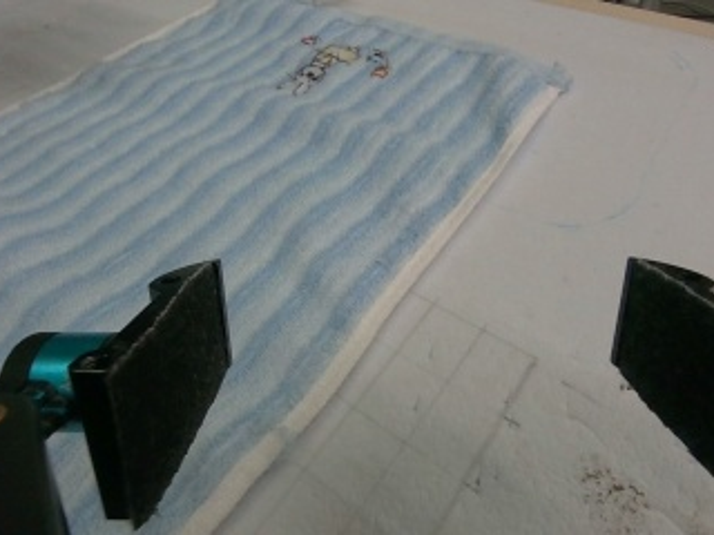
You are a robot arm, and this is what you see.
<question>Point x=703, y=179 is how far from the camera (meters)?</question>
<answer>I'd say 0.206 meters.</answer>
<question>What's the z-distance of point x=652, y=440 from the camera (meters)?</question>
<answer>I'd estimate 0.138 meters.</answer>
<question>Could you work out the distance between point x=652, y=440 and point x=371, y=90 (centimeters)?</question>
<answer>About 21.6 centimeters.</answer>
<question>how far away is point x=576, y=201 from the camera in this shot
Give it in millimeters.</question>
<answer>Around 203 millimeters.</answer>
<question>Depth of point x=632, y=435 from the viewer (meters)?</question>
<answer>Maybe 0.139 meters.</answer>
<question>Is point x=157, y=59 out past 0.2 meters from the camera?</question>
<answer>Yep</answer>
